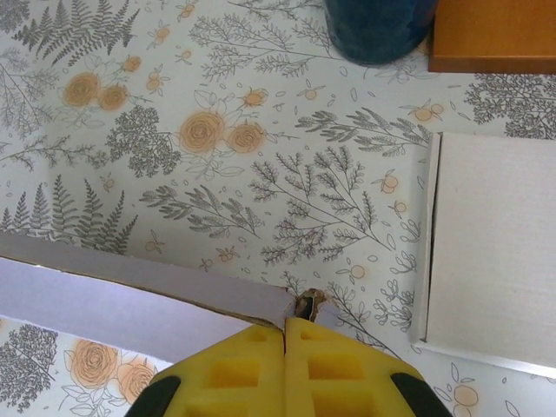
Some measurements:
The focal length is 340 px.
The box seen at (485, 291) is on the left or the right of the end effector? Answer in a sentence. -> To reach the box seen at (485, 291), the hand has to go right.
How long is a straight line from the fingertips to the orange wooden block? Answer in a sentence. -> The orange wooden block lies roughly 26.9 cm from the fingertips.
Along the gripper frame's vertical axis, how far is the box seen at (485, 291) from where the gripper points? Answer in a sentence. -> The up/down move of the end effector in its own frame that lines it up with the box seen at (485, 291) is 4.8 cm down.
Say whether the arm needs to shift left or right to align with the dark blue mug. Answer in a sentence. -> To bring the tool in line with the dark blue mug, nudge it right.
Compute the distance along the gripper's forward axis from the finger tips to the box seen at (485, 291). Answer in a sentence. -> Counting only the direction the gripper points, the box seen at (485, 291) is ahead of the jaw tips by 7.8 cm.
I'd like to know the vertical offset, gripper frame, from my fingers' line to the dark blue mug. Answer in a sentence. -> Looking through the wrist camera, the vertical separation between the gripper's forward line and the dark blue mug is 8.4 cm up.
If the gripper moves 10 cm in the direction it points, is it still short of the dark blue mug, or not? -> yes
